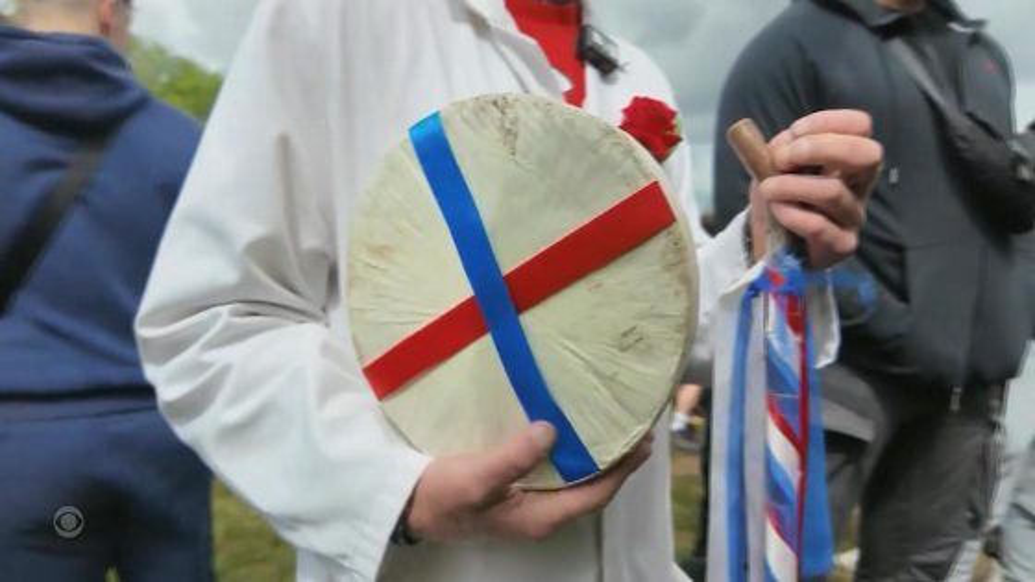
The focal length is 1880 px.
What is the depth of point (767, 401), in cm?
129.0
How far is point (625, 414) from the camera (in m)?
1.18
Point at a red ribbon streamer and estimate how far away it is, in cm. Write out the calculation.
Location: (525, 285)
Endpoints: (370, 385), (666, 200)
Apparent span = √((666 − 370)² + (385 − 200)²) = 349 px
Actual span ≈ 21.8 cm
Depth = focal length × actual span / apparent span = 1880 × 21.8 / 349 = 117.4 cm
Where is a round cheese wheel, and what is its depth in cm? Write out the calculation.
Location: (523, 220)
Endpoints: (446, 109), (608, 464)
Apparent span = √((608 − 446)² + (464 − 109)²) = 390 px
Actual span ≈ 24.5 cm
Depth = focal length × actual span / apparent span = 1880 × 24.5 / 390 = 118.1 cm
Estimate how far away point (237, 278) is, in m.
1.22
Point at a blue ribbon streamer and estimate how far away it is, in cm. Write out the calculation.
Location: (496, 294)
Endpoints: (422, 121), (577, 479)
Apparent span = √((577 − 422)² + (479 − 121)²) = 390 px
Actual span ≈ 24.6 cm
Depth = focal length × actual span / apparent span = 1880 × 24.6 / 390 = 118.6 cm
